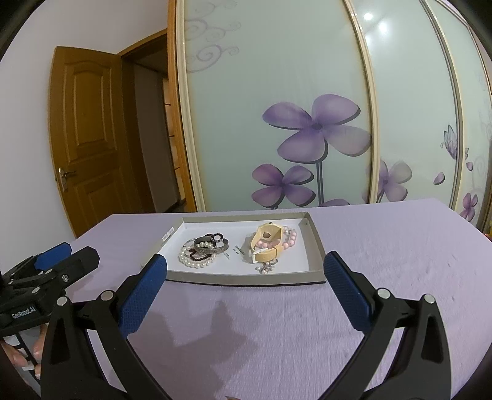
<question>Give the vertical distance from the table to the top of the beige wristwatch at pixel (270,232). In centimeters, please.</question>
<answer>Approximately 3.8 centimeters.</answer>
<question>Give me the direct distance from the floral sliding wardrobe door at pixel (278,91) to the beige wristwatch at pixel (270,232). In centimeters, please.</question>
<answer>Approximately 59.5 centimeters.</answer>
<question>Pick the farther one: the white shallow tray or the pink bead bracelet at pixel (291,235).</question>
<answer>The pink bead bracelet.</answer>
